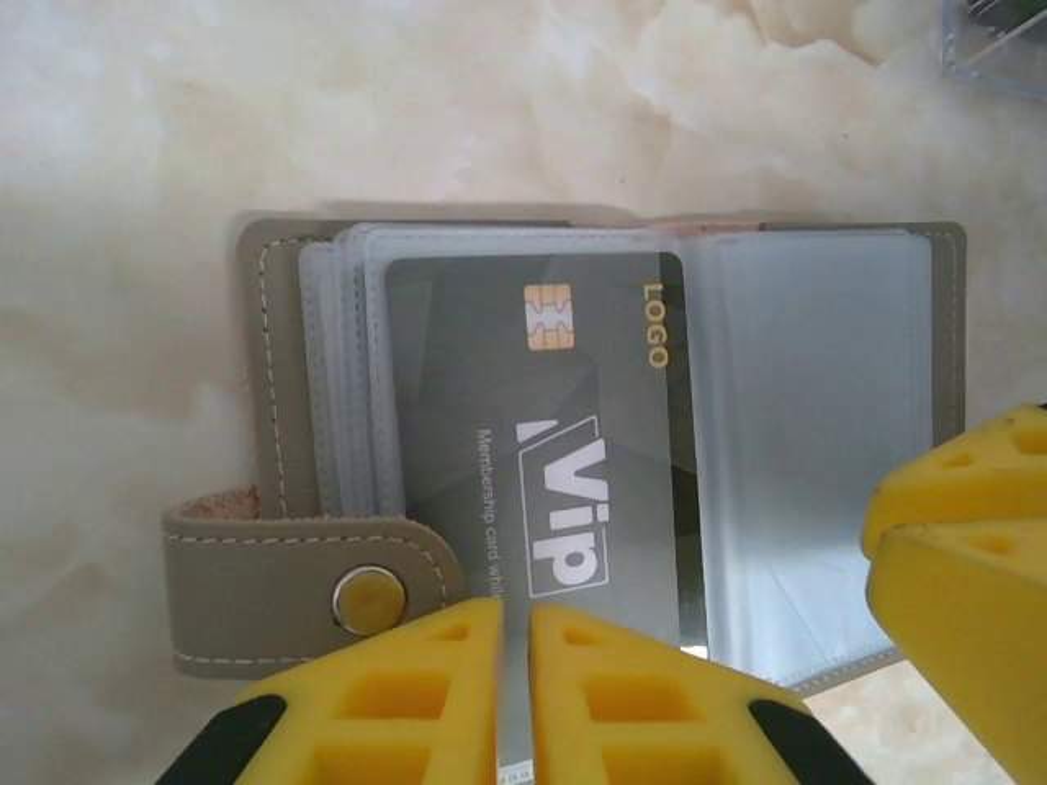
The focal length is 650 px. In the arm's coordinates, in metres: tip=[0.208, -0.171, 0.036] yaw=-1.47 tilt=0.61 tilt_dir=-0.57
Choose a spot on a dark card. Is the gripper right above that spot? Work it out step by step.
Dark card: pixel (540, 427)
Where the gripper would land: (483, 605)
Offset right in the picture ≈ 0.010 m
Offset up in the picture ≈ 0.030 m
Picture right, in the arm's axes = (cos(yaw), sin(yaw)) = (cos(-1.47), sin(-1.47)) = (0.101, -0.995)
Picture up, in the arm's axes = (-sin(yaw), cos(yaw)) = (0.995, 0.101)
Move = offset right × picture right + offset up × picture up = 0.010 × (0.101, -0.995) + 0.030 × (0.995, 0.101) = (0.031, -0.007) m
Target = tip + move = (0.208, -0.171) + (0.031, -0.007) = (0.239, -0.178) m
Distance to move = √(0.031² + (-0.007)²) = 0.032 m
Lined up (within 0.02 m)? 0.032 ≥ 0.02, so no
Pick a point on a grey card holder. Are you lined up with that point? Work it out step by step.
Grey card holder: pixel (277, 394)
Where the gripper would land: (483, 605)
Offset right in the picture ≈ -0.032 m
Offset up in the picture ≈ 0.035 m
Picture right, in the arm's axes = (cos(yaw), sin(yaw)) = (cos(-1.47), sin(-1.47)) = (0.101, -0.995)
Picture up, in the arm's axes = (-sin(yaw), cos(yaw)) = (0.995, 0.101)
Move = offset right × picture right + offset up × picture up = -0.032 × (0.101, -0.995) + 0.035 × (0.995, 0.101) = (0.032, 0.035) m
Target = tip + move = (0.208, -0.171) + (0.032, 0.035) = (0.240, -0.136) m
Distance to move = √(0.032² + 0.035²) = 0.047 m
Lined up (within 0.02 m)? 0.047 ≥ 0.02, so no
